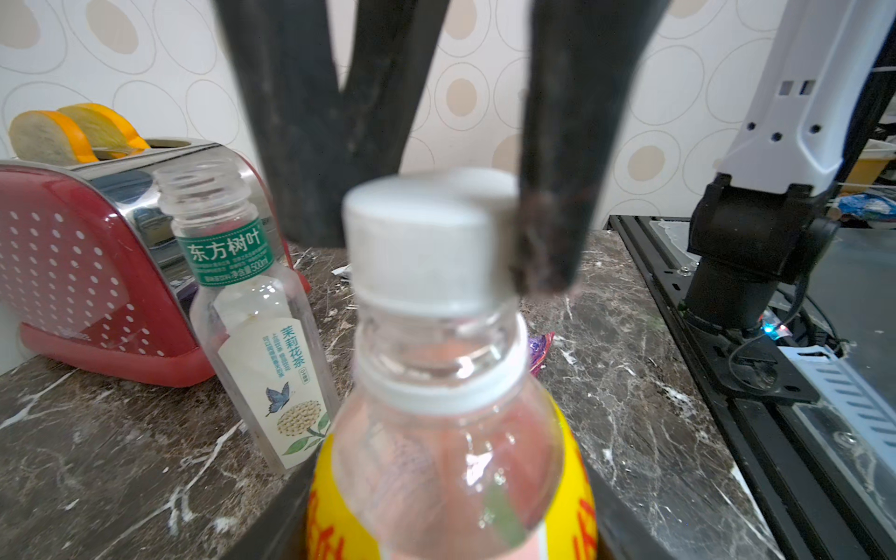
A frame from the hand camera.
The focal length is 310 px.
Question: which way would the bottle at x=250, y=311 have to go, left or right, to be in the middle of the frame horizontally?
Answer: right

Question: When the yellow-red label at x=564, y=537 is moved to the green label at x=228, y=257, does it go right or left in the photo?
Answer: left

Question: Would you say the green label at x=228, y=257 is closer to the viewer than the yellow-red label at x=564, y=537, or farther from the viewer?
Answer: farther

